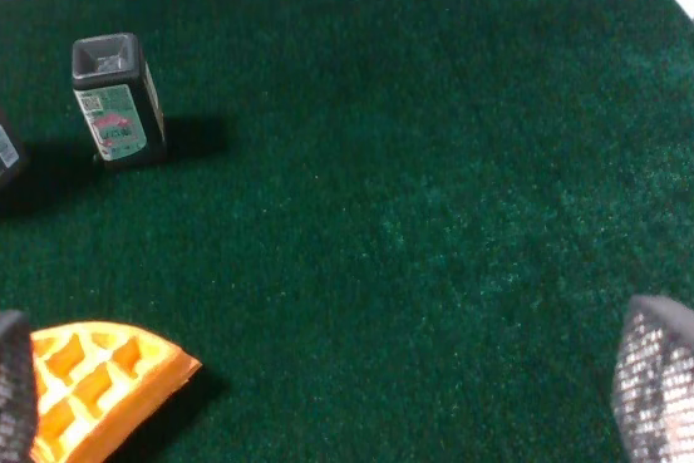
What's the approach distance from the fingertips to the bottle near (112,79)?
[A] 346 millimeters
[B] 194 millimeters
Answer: [A]
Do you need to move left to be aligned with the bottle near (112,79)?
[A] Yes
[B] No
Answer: [A]
